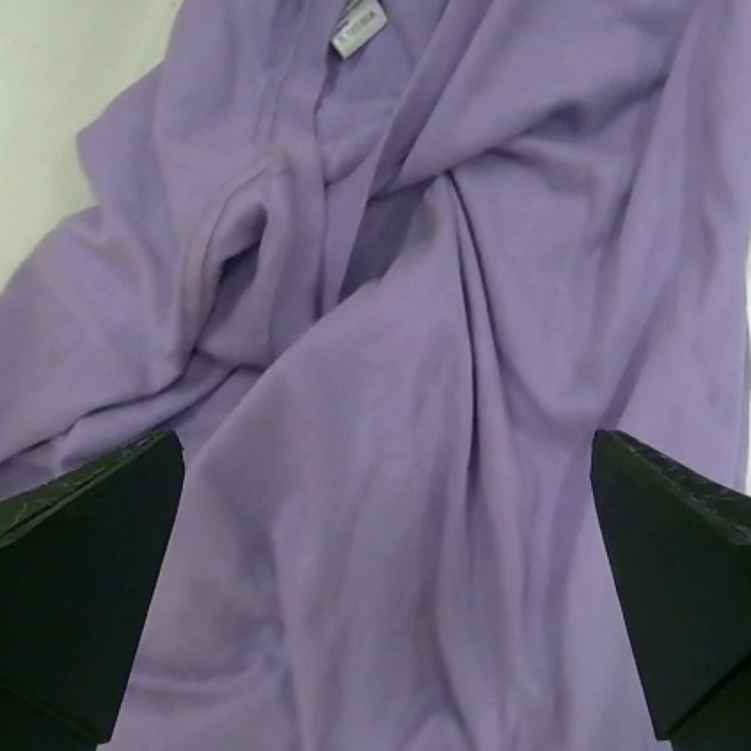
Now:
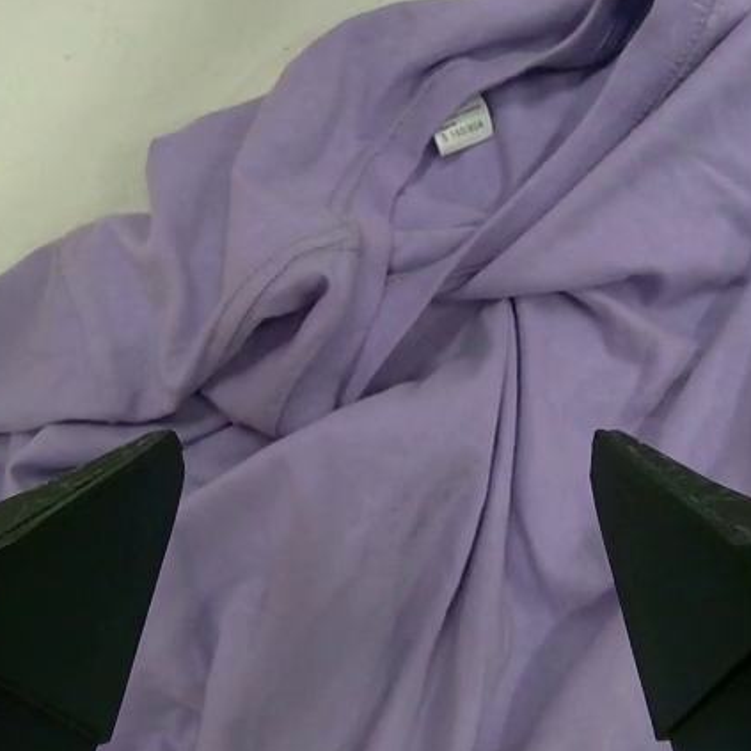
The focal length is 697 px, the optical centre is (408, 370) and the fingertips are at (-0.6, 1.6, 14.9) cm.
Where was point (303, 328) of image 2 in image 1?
[259, 259]
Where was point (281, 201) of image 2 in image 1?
[206, 150]
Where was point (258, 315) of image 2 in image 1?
[215, 260]
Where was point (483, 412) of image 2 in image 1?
[447, 283]
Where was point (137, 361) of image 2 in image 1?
[133, 338]
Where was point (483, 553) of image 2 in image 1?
[485, 409]
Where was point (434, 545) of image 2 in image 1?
[439, 416]
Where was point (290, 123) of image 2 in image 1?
[192, 74]
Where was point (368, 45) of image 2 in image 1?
out of view
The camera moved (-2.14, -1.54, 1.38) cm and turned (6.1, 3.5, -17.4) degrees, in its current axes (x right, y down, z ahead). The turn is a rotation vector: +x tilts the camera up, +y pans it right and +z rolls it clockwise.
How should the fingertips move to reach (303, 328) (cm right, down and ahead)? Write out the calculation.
Match in image 1: (259, 259)
Lens distortion: small
With the camera's turn undone = (259, 259) rotated by (-6.1, -3.5, 17.4) degrees = (246, 286)
Shift in x = 246 − 303 = -57 px
Pixels from centre = 246 − 408 = -162 px
Depth = (focal length × move right − pixels from centre × move ahead) ÷ shift = (697 × (-2.14) − (-162) × 1.38) ÷ (-57) = (-1491.58 − (-223.56)) ÷ (-57) = -1268.02 ÷ (-57) = 22.2 cm
Right of the camera = (x − centre x) × depth ÷ focal length = (303 − 408) × 22.2 ÷ 697 = -3.3 cm
Down from the camera = (y − centre y) × depth ÷ focal length = (328 − 370) × 22.2 ÷ 697 = -1.3 cm
Offset = (right, down, depth) − fingertips = (-3.3, -1.3, 22.2) − (-0.6, 1.6, 14.9) = (-2.7, -2.9, 7.3) cm
Is that point where the fingertips would close? no
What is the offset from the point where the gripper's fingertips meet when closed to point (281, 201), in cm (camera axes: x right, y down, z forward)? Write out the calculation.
Match in image 1: (206, 150)
Lens distortion: small
With the camera's turn undone = (206, 150) rotated by (-6.1, -3.5, 17.4) degrees = (230, 170)
Shift in x = 230 − 281 = -51 px
Pixels from centre = 230 − 408 = -178 px
Depth = (focal length × move right − pixels from centre × move ahead) ÷ shift = (697 × (-2.14) − (-178) × 1.38) ÷ (-51) = (-1491.58 − (-245.64)) ÷ (-51) = -1245.94 ÷ (-51) = 24.4 cm
Right of the camera = (x − centre x) × depth ÷ focal length = (281 − 408) × 24.4 ÷ 697 = -4.4 cm
Down from the camera = (y − centre y) × depth ÷ focal length = (201 − 370) × 24.4 ÷ 697 = -5.9 cm
Offset = (right, down, depth) − fingertips = (-4.4, -5.9, 24.4) − (-0.6, 1.6, 14.9) = (-3.8, -7.5, 9.5) cm
Is that point where the fingertips would close? no
